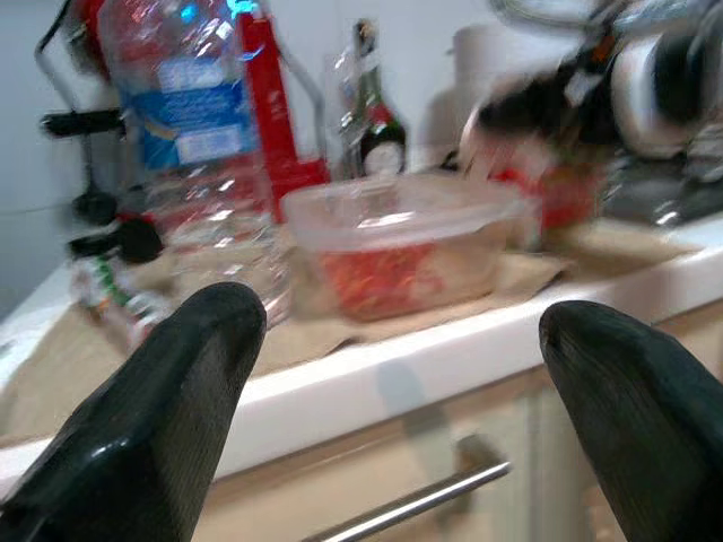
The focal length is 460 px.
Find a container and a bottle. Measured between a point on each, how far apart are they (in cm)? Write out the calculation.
Container: pixel (408, 243), depth ≈ 22.1 cm
Bottle: pixel (174, 57), depth ≈ 20.1 cm
Offset in the image plane ≈ 13.2 cm
Depth offset = 22.1 - 20.1 = 2.0 cm
Total distance = √(offset in the image plane² + depth offset²) = √(13.2² + 2.0²) = 13.4 cm
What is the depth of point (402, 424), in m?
0.253
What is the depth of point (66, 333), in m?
0.290
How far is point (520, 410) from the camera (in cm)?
29.0
